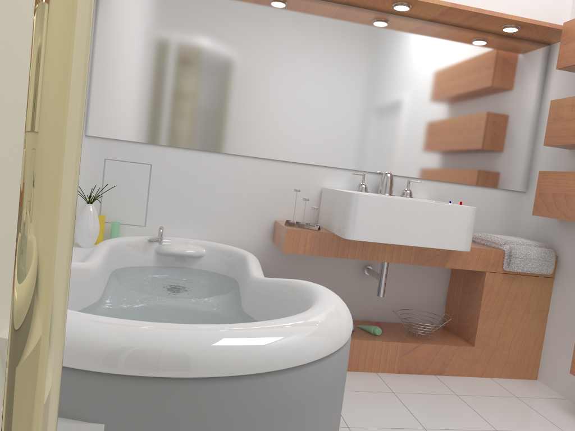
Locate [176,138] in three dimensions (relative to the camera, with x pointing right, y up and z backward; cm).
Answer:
(-59, 41, -263)

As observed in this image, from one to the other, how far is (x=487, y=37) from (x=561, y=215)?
113 centimetres

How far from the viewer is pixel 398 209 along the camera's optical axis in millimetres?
2331

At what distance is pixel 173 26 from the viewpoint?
2.57 meters

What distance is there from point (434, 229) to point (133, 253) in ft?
4.81

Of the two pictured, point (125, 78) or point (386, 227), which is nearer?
point (386, 227)

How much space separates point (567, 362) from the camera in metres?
2.59

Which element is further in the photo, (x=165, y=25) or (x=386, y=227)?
(x=165, y=25)

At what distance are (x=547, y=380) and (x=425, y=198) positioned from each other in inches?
46.7

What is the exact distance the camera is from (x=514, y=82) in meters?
2.96

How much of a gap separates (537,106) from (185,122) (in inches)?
82.0

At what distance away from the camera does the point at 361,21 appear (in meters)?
2.75

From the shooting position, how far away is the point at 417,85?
2.85 meters

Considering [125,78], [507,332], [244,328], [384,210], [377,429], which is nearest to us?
[244,328]

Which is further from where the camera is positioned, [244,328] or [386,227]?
[386,227]

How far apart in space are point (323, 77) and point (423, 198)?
92 centimetres

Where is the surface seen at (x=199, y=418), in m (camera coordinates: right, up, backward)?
(-0.16, -0.38, -0.92)

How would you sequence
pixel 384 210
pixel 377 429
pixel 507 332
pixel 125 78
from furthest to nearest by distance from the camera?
1. pixel 507 332
2. pixel 125 78
3. pixel 384 210
4. pixel 377 429

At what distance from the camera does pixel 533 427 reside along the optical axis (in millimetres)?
2193

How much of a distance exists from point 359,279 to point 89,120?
171cm

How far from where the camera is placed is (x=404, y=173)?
2.89m

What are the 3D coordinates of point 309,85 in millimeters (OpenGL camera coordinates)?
(122, 717, -2735)

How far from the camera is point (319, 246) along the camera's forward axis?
2476 millimetres
